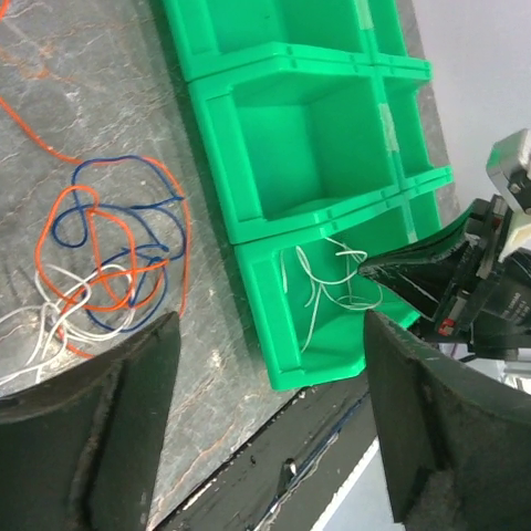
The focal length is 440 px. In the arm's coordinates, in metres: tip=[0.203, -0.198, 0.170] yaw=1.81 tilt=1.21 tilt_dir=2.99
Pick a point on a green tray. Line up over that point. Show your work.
Green tray: at (378, 227)
Going straight down, the gripper lands at: (80, 332)
Error right in the picture ≈ 0.264 m
Error up in the picture ≈ 0.106 m
Picture right, in the arm's axes = (cos(yaw), sin(yaw)) = (cos(1.81), sin(1.81)) = (-0.237, 0.972)
Picture up, in the arm's axes = (-sin(yaw), cos(yaw)) = (-0.972, -0.237)
Move = error right * picture right + error up * picture up = 0.264 * (-0.237, 0.972) + 0.106 * (-0.972, -0.237) = (-0.166, 0.231) m
New position = tip + move = (0.203, -0.198) + (-0.166, 0.231) = (0.037, 0.033) m
Length of the move = sqrt((-0.166)^2 + 0.231^2) = 0.284 m
Lined up before the move (within 0.02 m)? 0.284 >= 0.02, so no
